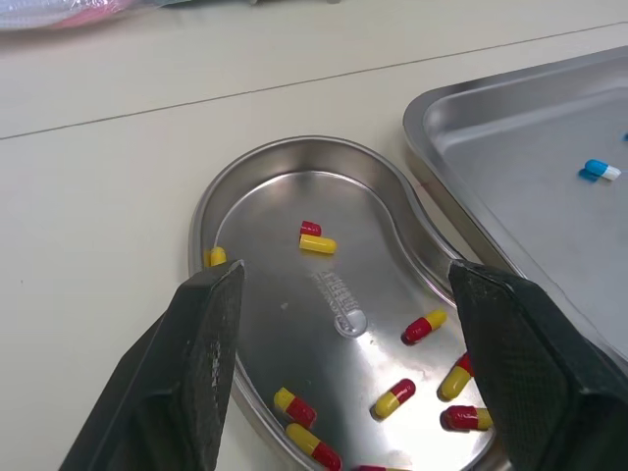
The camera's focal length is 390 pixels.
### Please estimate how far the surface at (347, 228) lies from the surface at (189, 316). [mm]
Roughly 140 mm.

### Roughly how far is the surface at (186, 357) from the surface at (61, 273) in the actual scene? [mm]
Roughly 152 mm.

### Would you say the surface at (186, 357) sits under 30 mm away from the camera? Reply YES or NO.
NO.

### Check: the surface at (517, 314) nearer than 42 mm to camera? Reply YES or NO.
NO.

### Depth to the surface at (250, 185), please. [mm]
Roughly 209 mm.

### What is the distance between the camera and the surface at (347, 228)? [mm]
Roughly 202 mm.

